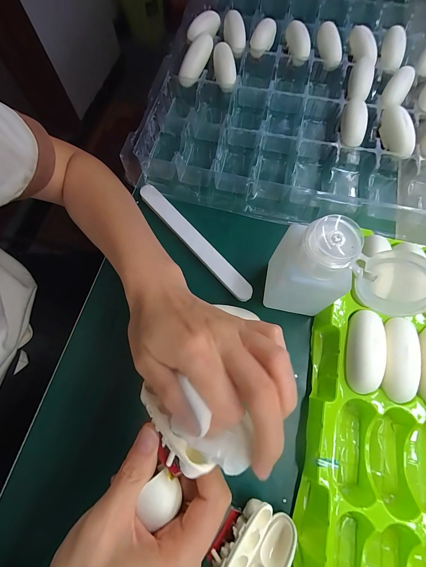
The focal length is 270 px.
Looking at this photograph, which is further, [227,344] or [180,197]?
[180,197]

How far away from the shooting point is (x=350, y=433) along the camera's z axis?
0.753 ft

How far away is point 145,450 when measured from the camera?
150 mm

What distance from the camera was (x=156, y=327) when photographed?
0.526 feet

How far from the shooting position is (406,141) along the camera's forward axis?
0.30 m

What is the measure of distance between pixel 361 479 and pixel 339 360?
0.09 meters

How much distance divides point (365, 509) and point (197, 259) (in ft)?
0.80

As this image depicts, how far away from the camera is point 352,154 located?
0.32m

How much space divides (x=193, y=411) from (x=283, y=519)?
0.479ft

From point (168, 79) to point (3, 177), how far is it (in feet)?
0.77

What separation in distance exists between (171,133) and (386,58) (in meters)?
0.31

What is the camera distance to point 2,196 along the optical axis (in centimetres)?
23.0

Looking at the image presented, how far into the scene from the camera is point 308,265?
187 mm

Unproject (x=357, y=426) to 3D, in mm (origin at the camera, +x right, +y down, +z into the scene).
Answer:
(124, 123, 233)

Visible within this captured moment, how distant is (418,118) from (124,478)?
1.503 feet

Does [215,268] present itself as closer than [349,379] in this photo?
No

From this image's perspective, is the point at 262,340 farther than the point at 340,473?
No

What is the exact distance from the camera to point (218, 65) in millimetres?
346

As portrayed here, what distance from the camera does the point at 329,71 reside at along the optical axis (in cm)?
37.5

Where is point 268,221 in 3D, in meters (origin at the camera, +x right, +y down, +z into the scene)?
(0.060, -0.068, 0.296)

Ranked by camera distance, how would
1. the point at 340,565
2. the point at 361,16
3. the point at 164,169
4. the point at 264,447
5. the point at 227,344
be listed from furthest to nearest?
1. the point at 361,16
2. the point at 164,169
3. the point at 340,565
4. the point at 227,344
5. the point at 264,447

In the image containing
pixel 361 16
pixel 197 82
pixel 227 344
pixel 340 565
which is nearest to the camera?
pixel 227 344

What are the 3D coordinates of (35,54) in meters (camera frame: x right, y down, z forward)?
(-0.599, -0.773, 0.916)
